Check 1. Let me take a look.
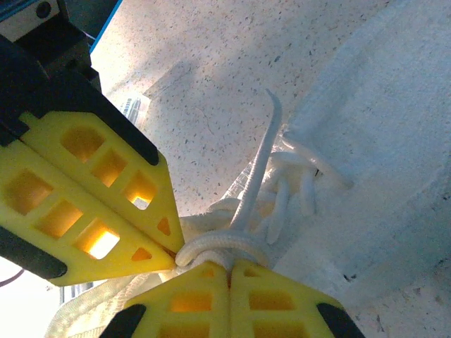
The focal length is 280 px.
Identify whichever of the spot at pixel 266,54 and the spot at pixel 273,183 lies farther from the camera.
The spot at pixel 266,54.
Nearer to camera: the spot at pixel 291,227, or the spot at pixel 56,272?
The spot at pixel 56,272.
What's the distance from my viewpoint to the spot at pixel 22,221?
73 millimetres.
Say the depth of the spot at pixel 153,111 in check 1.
308 millimetres.
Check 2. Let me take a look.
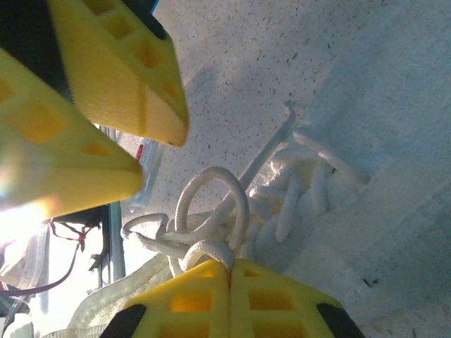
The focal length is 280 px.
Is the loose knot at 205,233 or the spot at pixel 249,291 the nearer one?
The spot at pixel 249,291.
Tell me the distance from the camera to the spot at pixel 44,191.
71 millimetres.
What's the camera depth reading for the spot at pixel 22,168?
63 millimetres.
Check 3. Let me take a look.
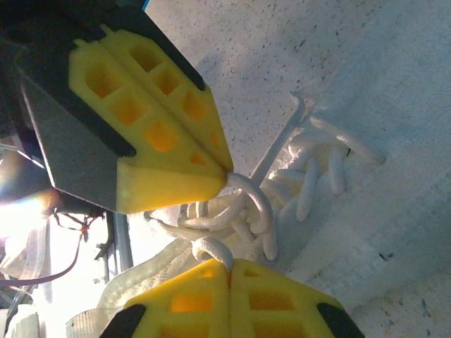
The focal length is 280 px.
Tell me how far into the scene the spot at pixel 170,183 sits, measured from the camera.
91 millimetres.
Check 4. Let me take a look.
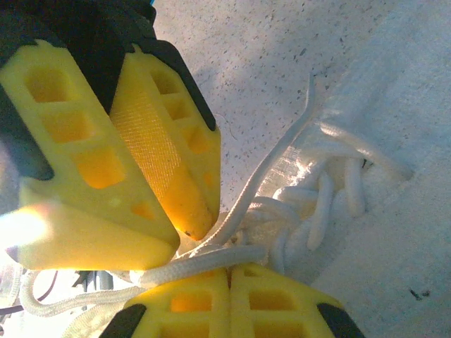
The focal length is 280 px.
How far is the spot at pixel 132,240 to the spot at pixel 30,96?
41 millimetres.
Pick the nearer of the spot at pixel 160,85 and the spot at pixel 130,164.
The spot at pixel 130,164.
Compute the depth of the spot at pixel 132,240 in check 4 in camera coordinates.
68 millimetres.
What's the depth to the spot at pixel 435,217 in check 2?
90 millimetres.
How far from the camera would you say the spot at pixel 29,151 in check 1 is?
74 millimetres.
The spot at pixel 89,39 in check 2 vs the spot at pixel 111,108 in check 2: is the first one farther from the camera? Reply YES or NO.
NO.
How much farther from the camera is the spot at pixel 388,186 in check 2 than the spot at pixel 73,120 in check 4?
30 millimetres.
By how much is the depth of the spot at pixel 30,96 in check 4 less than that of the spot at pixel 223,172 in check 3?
38 millimetres.
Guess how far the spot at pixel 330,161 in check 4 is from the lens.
97 millimetres.
